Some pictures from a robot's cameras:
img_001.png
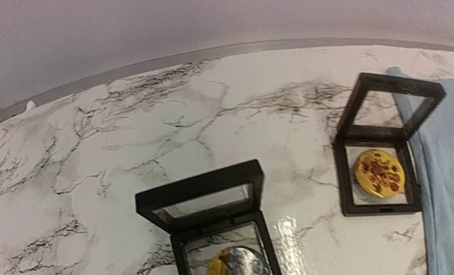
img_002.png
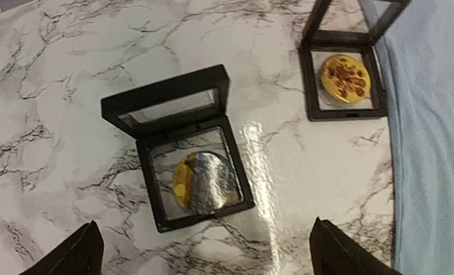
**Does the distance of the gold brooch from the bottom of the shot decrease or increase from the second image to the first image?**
Decrease

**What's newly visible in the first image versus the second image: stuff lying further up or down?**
Up

